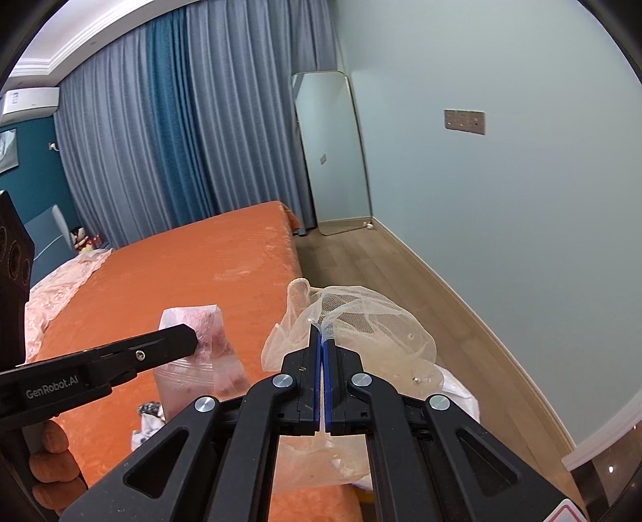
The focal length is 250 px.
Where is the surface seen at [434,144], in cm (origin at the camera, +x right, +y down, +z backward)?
(55.2, -61.9, -102.8)

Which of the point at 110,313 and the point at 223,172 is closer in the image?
the point at 110,313

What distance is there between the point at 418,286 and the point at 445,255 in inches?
10.24

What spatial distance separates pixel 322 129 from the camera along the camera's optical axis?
6.026ft

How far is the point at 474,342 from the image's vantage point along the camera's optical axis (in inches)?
38.78

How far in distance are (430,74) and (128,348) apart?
134.9 cm

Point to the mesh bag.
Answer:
[360,321]

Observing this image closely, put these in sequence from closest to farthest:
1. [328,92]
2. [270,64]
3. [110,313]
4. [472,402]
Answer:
[472,402] < [110,313] < [270,64] < [328,92]

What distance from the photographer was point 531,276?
66.1 cm

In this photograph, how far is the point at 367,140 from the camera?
71.30 inches

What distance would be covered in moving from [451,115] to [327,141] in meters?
1.245

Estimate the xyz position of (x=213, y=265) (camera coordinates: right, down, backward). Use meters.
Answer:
(-0.439, -0.019, -0.932)

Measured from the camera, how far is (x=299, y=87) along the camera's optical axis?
1634 millimetres

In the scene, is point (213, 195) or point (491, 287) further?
point (213, 195)

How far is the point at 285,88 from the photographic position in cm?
156.5

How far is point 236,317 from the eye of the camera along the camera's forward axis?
64.8 cm

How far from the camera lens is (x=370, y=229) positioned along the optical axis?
2133 millimetres

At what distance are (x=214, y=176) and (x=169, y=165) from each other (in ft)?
1.359
